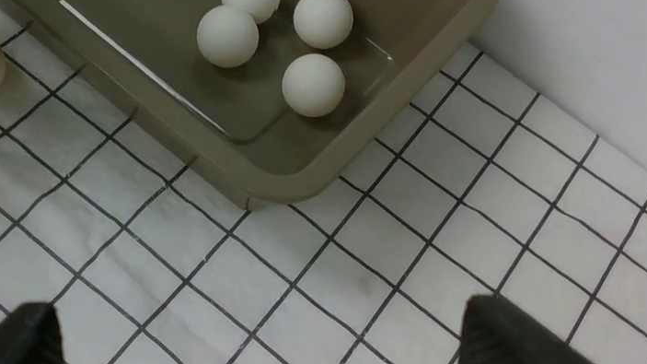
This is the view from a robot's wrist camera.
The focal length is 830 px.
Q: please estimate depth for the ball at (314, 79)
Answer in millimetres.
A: 530 millimetres
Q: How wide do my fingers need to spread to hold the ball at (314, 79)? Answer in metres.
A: 0.040 metres
